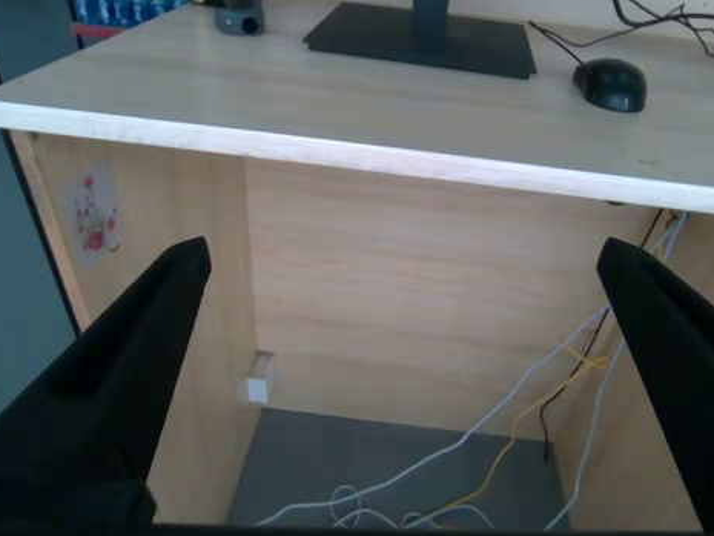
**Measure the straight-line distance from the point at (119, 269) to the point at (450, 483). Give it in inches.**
Close to 33.7 in.

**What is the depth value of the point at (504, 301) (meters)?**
Its depth is about 0.936 m.

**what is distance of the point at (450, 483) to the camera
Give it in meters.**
Estimated at 1.080 m.

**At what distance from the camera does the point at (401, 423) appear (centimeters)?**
118.6 cm, roughly.

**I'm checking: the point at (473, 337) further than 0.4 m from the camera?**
yep

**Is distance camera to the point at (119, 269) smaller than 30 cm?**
nope

